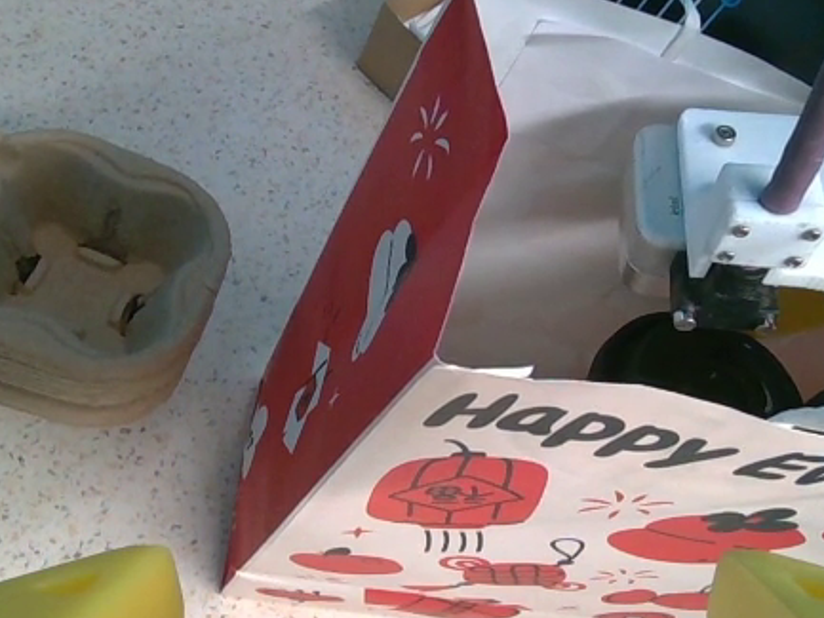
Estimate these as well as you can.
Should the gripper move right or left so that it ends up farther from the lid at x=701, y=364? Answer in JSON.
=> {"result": "left"}
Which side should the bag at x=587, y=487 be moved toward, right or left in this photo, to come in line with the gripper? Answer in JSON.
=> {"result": "left"}
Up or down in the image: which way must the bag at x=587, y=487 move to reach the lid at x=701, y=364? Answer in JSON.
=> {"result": "up"}
